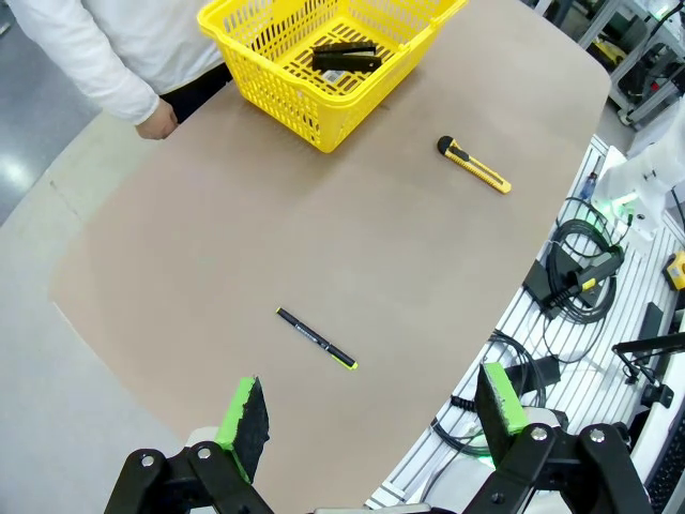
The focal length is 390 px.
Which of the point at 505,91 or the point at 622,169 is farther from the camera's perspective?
the point at 622,169

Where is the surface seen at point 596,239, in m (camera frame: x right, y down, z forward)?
(0.598, -0.053, 0.772)

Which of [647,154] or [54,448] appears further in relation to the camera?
[54,448]

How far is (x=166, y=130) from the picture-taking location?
2.055ft

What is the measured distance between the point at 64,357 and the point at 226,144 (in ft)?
4.306

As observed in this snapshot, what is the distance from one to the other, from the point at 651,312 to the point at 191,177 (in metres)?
1.046

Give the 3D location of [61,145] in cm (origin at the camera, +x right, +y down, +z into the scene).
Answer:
(-138.8, -57.8, 150.4)

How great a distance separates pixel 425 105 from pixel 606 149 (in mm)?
614

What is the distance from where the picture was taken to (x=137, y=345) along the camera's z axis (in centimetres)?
49.6

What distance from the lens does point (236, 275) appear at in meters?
0.535

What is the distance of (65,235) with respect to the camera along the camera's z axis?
55.11 inches

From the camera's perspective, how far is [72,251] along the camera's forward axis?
51.5 centimetres

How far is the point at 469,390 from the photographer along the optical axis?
67.1 centimetres

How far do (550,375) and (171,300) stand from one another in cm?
70.3

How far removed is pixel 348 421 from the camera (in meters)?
0.502

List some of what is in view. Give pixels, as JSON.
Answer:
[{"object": "basket", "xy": [279, 88]}]

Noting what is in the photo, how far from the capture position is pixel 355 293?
54.6 centimetres

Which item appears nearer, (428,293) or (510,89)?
(428,293)
